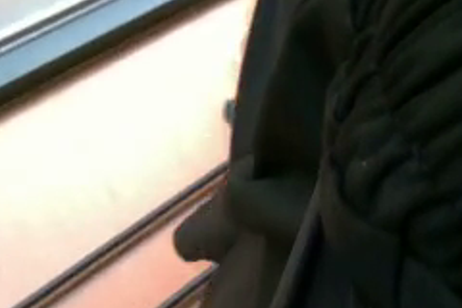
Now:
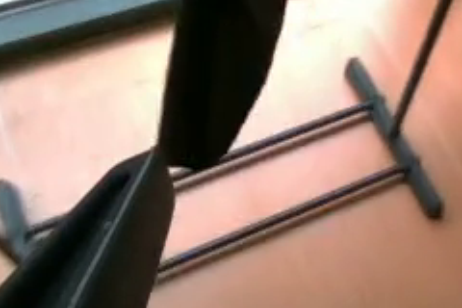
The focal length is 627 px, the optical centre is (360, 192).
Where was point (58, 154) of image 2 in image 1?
out of view
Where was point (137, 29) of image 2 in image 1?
out of view
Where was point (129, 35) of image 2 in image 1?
out of view
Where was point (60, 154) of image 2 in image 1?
out of view
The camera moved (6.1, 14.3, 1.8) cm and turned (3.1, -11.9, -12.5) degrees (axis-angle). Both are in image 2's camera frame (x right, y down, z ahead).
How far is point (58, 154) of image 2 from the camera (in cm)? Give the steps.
Match in image 1: out of view, so can't triangulate
Estimated depth ≈ 121.5 cm
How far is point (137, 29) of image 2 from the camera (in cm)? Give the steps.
Match in image 1: out of view, so can't triangulate
Estimated depth ≈ 135.8 cm
